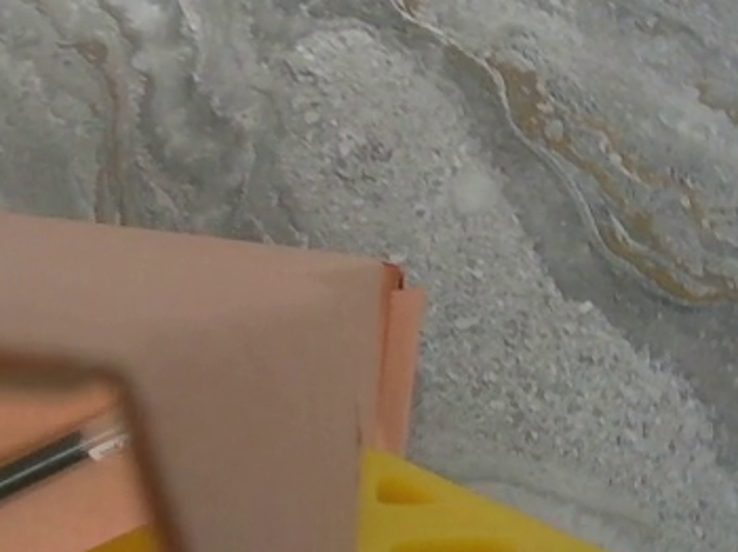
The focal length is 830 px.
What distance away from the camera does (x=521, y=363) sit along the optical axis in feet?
0.663

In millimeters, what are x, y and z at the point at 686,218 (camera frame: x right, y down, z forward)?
(81, -15, 214)

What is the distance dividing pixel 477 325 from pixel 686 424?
52 mm

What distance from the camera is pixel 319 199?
0.213 metres

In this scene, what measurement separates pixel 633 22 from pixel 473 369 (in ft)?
0.365

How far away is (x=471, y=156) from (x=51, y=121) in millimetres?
114

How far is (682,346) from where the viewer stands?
204 millimetres

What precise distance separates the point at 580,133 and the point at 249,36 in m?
0.095

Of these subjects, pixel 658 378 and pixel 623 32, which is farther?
pixel 623 32

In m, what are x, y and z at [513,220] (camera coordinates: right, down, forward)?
(0.037, -0.015, 0.213)

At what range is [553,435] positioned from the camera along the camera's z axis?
0.648 feet

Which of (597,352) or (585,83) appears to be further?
(585,83)

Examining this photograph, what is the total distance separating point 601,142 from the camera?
0.220 m

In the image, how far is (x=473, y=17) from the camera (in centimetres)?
23.1

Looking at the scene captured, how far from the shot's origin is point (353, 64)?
22.5 cm

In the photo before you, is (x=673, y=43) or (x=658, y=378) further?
(x=673, y=43)

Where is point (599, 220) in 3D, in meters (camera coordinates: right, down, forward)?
(0.059, -0.015, 0.213)

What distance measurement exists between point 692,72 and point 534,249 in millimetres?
71

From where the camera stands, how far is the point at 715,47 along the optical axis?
23.0 cm

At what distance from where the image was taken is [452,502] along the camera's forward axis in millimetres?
82

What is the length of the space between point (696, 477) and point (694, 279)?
0.047 metres
